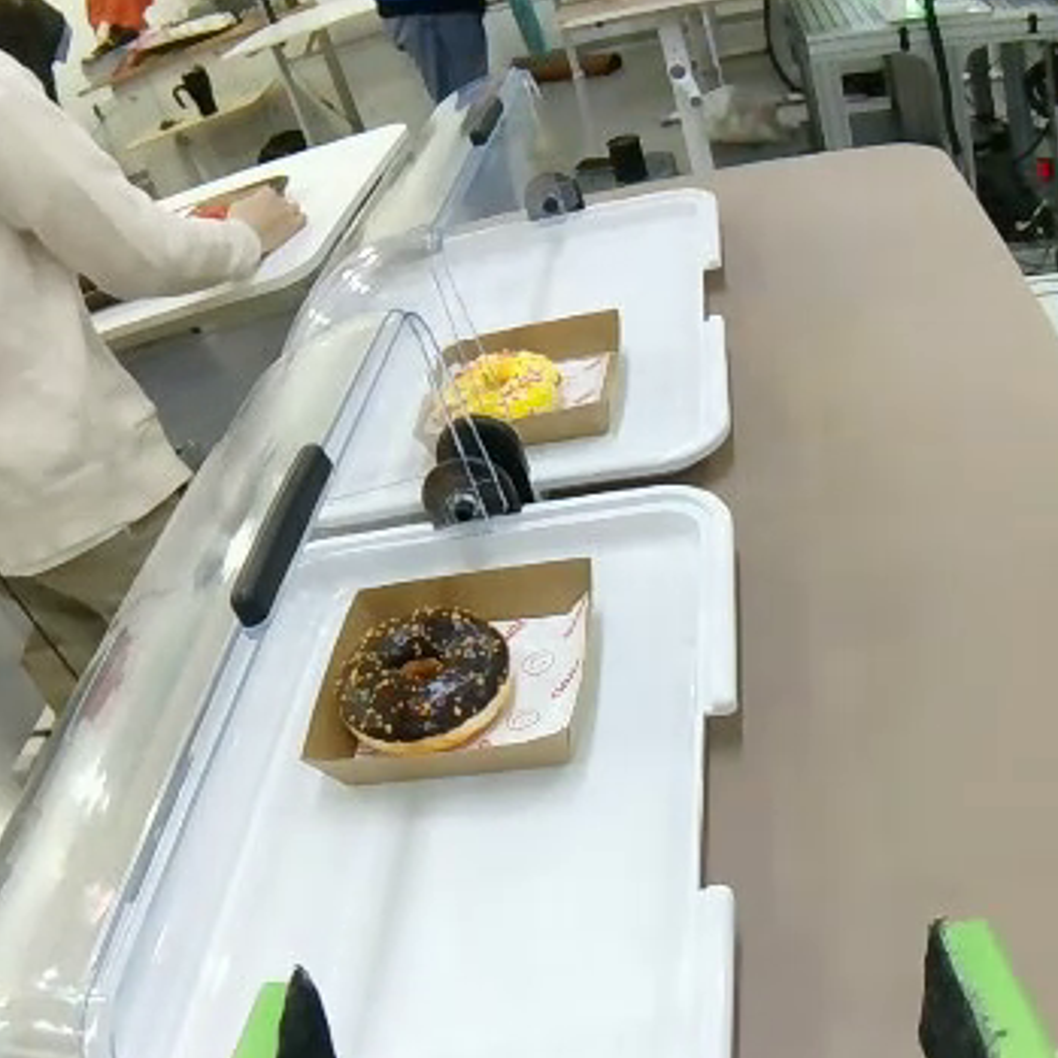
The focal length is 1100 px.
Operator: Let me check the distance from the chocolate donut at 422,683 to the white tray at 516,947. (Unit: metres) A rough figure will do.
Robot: 0.16 m
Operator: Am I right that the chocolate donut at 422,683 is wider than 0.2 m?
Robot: no
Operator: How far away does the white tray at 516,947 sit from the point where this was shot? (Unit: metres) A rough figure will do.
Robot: 0.46 m
